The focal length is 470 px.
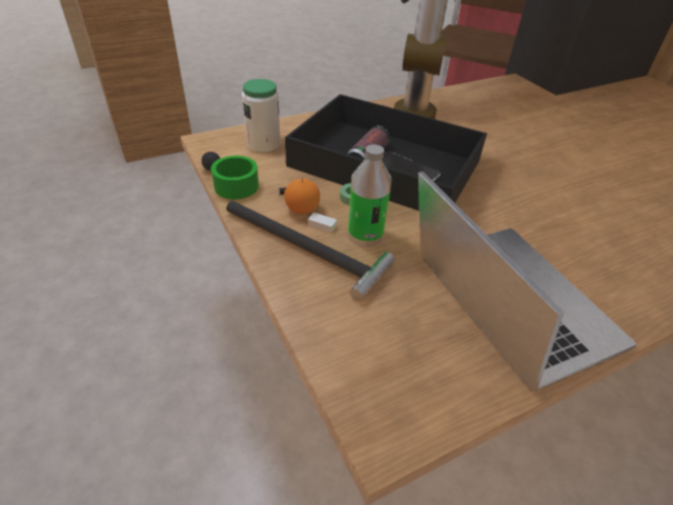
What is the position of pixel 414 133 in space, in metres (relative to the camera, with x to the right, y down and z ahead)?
(0.192, -0.292, 1.160)

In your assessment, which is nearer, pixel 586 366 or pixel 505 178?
pixel 586 366

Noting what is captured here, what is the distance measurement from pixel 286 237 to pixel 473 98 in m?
0.83

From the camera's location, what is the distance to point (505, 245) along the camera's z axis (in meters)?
0.89

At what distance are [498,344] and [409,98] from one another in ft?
2.43

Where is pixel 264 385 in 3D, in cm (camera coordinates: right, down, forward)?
(-21.3, 39.3, 140.1)

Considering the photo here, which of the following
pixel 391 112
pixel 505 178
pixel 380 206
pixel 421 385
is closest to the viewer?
pixel 421 385

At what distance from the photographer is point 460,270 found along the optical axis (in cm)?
73.3

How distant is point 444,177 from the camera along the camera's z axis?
1070mm

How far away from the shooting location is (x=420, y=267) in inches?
33.58

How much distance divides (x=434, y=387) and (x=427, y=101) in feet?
2.66

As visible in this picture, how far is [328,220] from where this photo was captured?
91.7 centimetres

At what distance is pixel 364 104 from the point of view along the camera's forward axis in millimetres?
1180

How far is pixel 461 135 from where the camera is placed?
3.632 feet

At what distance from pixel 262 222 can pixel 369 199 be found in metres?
0.22

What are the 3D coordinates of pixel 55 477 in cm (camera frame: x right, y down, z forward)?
(-70.4, 56.2, 118.6)

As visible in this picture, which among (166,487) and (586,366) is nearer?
(586,366)

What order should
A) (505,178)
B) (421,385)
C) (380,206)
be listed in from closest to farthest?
1. (421,385)
2. (380,206)
3. (505,178)

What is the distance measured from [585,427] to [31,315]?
1.75 m

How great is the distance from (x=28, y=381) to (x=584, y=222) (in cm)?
152.5

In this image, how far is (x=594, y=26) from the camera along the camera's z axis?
1324 mm

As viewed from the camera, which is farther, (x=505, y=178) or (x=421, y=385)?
(x=505, y=178)

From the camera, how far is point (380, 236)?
0.88 metres
